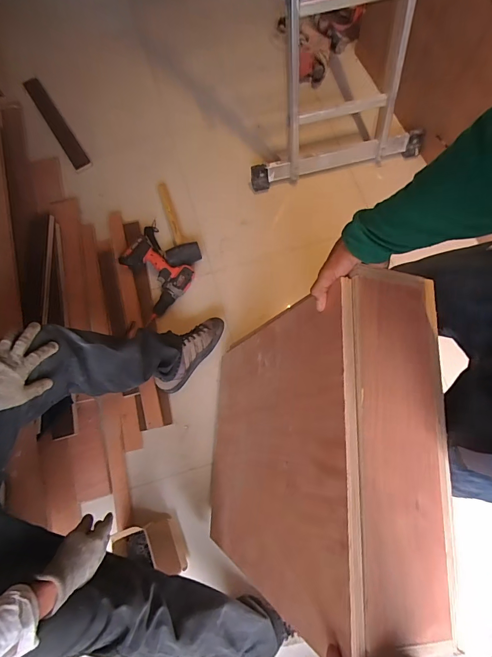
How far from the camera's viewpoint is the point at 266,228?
1.280 m

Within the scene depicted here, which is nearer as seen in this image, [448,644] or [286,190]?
[448,644]

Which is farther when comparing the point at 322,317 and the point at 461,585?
the point at 461,585

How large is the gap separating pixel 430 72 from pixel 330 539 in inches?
50.09

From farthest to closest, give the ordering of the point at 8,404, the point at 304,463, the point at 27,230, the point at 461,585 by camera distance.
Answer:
the point at 27,230
the point at 461,585
the point at 8,404
the point at 304,463

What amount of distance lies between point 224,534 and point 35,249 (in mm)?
1054

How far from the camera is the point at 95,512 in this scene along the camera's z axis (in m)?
1.020

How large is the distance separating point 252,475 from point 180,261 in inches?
29.17

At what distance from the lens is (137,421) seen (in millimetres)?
1090

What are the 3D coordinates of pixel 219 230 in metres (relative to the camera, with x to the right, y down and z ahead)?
(-0.091, -0.337, 1.263)

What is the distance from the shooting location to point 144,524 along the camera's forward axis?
1003mm

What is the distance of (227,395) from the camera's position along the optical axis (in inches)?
39.16

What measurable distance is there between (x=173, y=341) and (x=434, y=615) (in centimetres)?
80.8

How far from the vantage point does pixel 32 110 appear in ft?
4.571

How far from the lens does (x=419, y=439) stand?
498mm

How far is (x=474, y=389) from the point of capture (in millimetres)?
526

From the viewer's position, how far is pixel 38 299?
3.882ft

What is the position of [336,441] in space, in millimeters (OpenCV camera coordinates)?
(123, 153, 496)

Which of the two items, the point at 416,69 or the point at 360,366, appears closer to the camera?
the point at 360,366

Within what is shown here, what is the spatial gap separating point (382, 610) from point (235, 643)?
0.547 metres

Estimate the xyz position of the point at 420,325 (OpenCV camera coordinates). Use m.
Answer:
(0.261, -0.004, 0.548)

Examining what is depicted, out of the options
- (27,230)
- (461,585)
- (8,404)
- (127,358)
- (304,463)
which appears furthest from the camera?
(27,230)

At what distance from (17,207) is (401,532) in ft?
4.684
